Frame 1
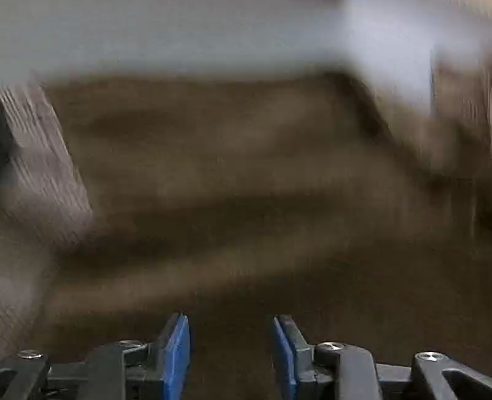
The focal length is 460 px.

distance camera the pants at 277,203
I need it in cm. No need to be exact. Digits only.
31

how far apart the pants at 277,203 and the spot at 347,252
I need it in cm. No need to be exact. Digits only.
6

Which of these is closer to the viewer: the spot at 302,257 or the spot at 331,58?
spot at 302,257

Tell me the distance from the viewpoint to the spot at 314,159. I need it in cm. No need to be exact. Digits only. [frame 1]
35

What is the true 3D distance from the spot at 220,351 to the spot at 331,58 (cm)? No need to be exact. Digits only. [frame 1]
49

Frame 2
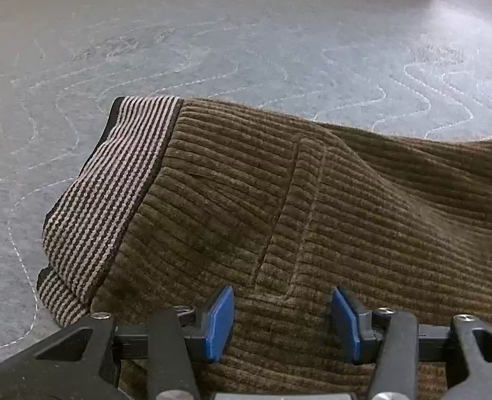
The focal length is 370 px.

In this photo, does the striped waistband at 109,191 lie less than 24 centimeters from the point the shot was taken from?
yep

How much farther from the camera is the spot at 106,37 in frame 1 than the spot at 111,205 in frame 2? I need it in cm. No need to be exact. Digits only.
35

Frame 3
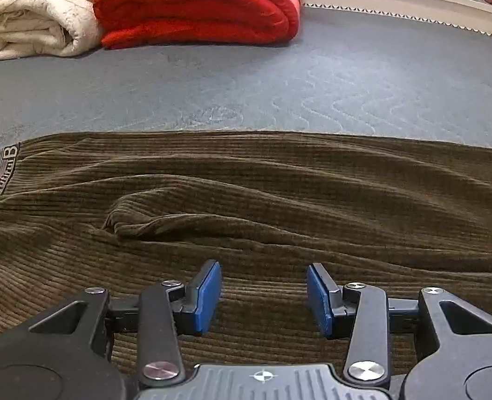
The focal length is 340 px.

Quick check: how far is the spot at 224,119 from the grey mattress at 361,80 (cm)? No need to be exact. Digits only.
32

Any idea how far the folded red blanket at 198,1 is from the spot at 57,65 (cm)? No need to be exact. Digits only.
45

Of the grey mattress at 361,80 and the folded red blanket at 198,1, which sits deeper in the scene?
folded red blanket

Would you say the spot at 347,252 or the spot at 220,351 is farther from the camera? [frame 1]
spot at 347,252

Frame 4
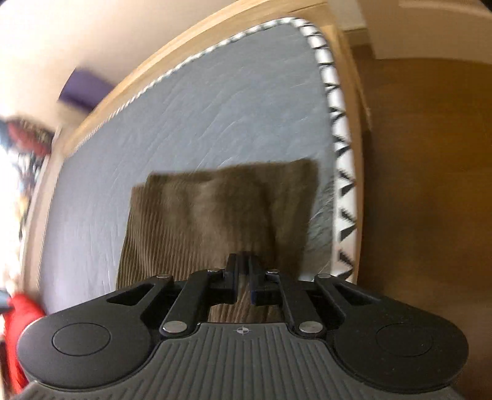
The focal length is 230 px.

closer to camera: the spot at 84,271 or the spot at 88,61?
spot at 84,271

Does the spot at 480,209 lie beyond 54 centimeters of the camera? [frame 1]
nope

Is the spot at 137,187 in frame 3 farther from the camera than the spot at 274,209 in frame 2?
yep

